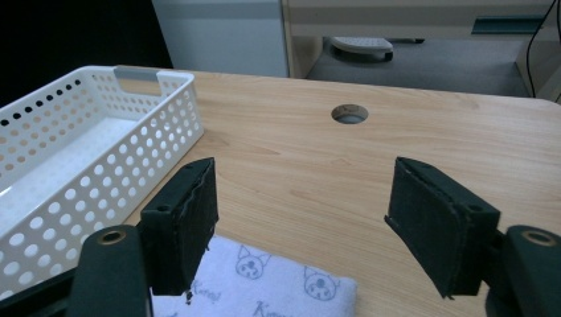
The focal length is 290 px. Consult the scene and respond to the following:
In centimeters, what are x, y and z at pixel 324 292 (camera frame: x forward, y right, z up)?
(18.9, 3.0, -8.9)

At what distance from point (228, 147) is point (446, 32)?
46.81 inches

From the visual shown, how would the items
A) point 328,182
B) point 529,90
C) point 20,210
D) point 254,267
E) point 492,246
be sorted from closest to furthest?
point 492,246 < point 254,267 < point 328,182 < point 20,210 < point 529,90

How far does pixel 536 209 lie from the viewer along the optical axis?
249 mm

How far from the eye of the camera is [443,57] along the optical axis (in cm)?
167.8

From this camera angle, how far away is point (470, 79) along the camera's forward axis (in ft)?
4.83

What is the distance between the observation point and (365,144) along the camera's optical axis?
33.9 cm

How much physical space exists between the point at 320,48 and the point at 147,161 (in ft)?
5.86

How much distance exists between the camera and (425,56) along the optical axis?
5.654ft

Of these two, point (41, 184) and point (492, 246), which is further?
point (41, 184)

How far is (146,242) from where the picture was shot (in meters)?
0.07

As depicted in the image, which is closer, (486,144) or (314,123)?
(486,144)

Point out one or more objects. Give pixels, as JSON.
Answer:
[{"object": "basket", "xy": [80, 169]}]

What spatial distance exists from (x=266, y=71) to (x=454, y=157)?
1350 mm

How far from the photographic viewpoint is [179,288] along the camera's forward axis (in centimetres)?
7.1

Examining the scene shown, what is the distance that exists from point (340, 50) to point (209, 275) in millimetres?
1942

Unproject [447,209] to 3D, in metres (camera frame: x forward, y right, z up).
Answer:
(0.069, 0.041, -0.012)

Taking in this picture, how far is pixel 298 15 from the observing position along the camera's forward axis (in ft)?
4.36
